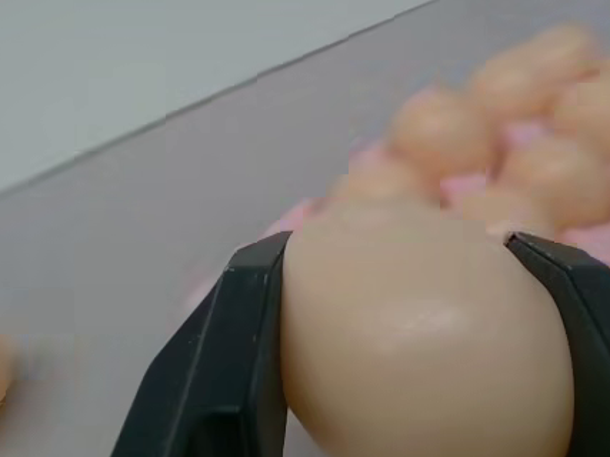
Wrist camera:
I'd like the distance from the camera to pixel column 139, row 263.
218 mm
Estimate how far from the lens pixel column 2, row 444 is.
167 mm
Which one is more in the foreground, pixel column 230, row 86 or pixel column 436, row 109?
pixel column 436, row 109
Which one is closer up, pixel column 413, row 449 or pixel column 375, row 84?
pixel column 413, row 449
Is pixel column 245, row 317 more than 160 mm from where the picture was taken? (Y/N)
N
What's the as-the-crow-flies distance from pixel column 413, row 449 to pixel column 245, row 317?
26 mm
